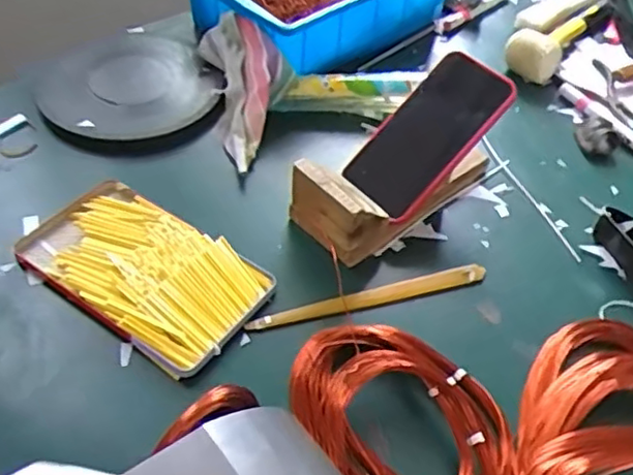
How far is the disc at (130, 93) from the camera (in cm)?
69.9
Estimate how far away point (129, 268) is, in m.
0.547
